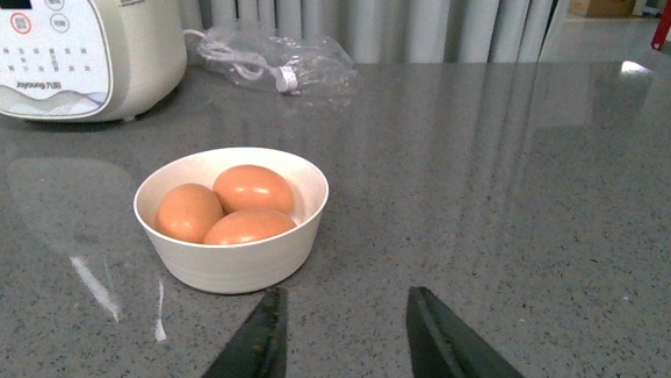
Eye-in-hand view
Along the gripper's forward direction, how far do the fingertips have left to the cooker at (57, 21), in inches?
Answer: 14.2 in
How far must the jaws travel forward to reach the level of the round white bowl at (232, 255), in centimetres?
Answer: 11.6 cm
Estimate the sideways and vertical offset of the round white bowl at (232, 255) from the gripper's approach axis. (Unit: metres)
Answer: left 0.043 m and down 0.077 m
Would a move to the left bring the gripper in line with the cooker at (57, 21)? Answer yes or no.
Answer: yes
